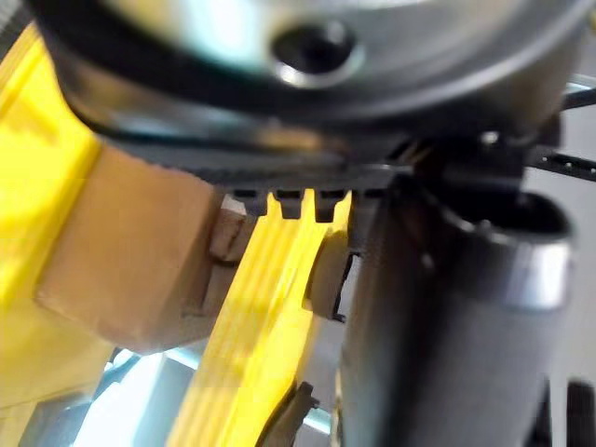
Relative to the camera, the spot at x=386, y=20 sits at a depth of 4 cm.
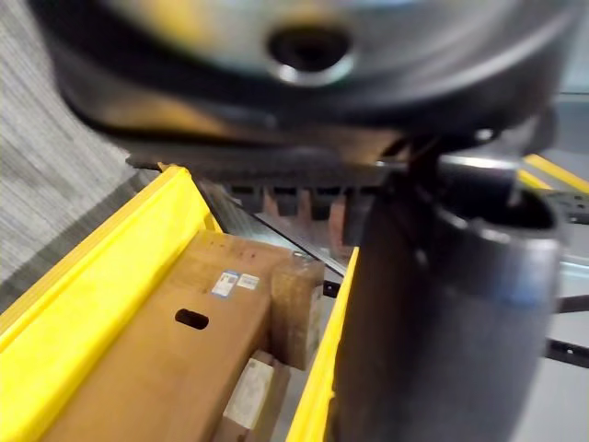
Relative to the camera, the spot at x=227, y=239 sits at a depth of 69 cm.
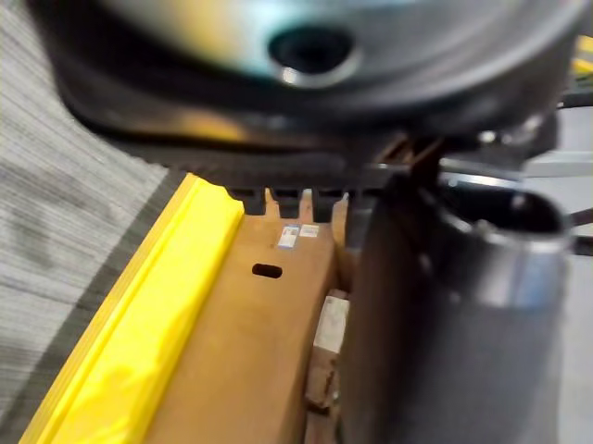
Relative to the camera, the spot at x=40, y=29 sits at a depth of 4 cm.
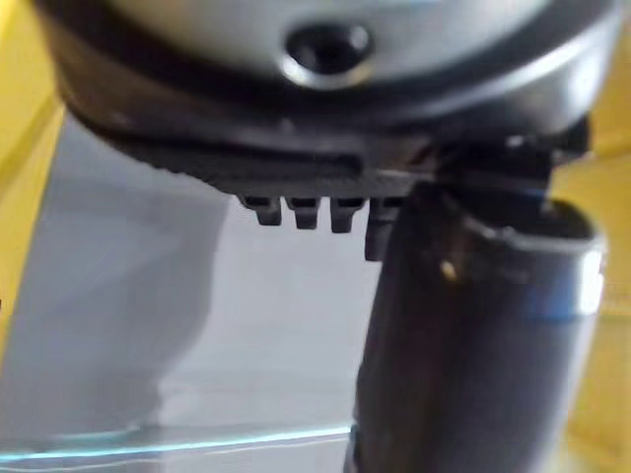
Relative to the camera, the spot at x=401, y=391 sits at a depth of 6 cm.
